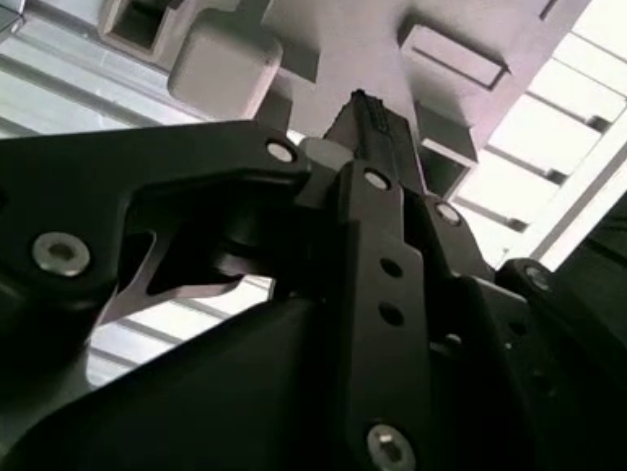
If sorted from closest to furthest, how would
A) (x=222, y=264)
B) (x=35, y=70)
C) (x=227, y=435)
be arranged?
(x=227, y=435)
(x=222, y=264)
(x=35, y=70)

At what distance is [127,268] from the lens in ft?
0.329

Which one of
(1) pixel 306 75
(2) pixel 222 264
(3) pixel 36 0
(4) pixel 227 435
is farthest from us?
(3) pixel 36 0

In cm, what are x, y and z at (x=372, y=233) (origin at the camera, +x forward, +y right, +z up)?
(10.1, 0.9, 0.0)

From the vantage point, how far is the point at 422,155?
1.196ft

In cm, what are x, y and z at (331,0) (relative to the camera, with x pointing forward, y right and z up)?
(31.4, 0.9, 11.8)

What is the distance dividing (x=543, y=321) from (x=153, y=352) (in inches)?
16.12

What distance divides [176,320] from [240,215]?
0.364m

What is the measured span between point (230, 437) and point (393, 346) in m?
0.024

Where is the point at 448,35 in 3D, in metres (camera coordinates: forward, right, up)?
(0.321, 0.069, 0.103)

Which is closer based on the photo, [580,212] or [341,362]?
[341,362]

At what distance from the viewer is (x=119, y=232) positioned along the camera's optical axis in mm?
82

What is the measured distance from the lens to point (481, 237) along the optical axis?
40.7 cm

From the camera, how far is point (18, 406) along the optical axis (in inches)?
2.79

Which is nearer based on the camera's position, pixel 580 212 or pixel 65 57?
pixel 65 57

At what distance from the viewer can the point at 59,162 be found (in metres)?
0.088

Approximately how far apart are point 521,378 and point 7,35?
319 mm

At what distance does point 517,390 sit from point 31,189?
6.6cm

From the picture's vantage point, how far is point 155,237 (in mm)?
101

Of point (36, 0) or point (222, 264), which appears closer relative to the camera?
point (222, 264)

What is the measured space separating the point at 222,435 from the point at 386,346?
0.023m

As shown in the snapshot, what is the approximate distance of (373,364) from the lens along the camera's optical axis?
7.6cm

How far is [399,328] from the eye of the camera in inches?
3.33
